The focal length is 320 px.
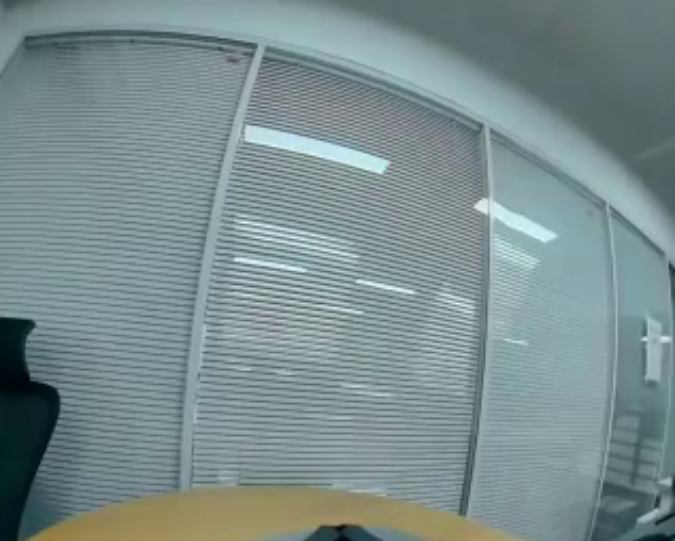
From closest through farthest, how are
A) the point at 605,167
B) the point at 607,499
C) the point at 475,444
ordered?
the point at 475,444
the point at 607,499
the point at 605,167

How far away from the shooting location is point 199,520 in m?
0.505

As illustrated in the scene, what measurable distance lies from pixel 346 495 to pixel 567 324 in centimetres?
147.2

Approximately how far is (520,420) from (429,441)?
525 mm

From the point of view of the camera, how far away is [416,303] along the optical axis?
1228 mm

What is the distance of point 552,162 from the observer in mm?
1746

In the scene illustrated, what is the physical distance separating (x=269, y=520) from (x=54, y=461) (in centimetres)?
78.9

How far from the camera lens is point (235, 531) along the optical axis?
0.483m

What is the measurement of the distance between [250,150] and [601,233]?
83.49 inches

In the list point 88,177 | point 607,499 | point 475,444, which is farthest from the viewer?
point 607,499

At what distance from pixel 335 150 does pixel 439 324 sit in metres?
0.803

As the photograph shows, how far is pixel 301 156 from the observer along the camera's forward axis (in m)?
1.256

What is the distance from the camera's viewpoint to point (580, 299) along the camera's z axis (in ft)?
5.181

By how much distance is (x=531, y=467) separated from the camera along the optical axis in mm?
1198

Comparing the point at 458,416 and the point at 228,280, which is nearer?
the point at 228,280

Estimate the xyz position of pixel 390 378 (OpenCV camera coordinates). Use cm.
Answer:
(19.5, 38.5, 111.2)

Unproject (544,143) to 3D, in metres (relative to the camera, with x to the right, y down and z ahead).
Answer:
(1.215, -0.834, 1.798)

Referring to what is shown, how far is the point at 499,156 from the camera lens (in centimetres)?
162.9

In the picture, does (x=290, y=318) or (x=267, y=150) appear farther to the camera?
(x=267, y=150)

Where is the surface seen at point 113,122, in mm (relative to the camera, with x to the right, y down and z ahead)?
(-820, -602, 1101)

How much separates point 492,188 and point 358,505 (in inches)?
58.65

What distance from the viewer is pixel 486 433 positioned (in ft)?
3.842

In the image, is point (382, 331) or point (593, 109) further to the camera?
point (593, 109)
